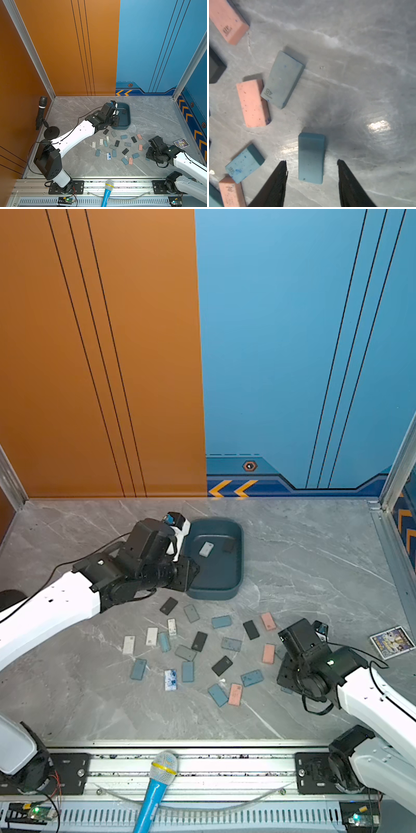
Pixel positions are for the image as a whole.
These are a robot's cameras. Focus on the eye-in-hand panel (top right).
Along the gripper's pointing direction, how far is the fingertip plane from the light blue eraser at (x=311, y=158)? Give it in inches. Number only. 0.6
